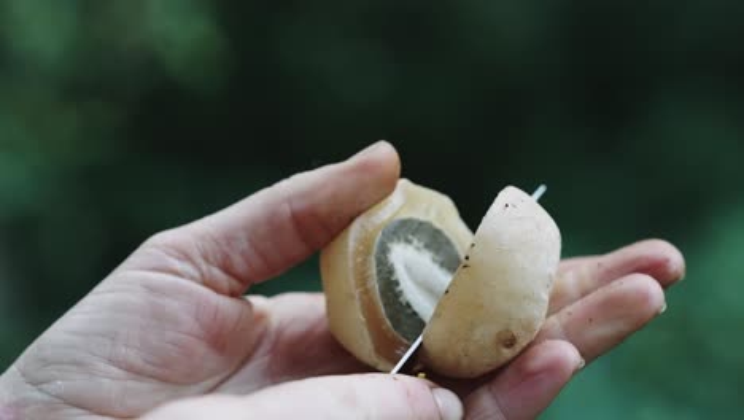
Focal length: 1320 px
Looking at the halved mushroom at pixel column 423, row 269, how wide is it?
(A) 16 millimetres
(B) 111 millimetres
(C) 31 millimetres
(D) 58 millimetres
D
Give me the depth of the thin metal blade.
(A) 316 millimetres
(B) 682 millimetres
(C) 147 millimetres
(D) 68 millimetres
A
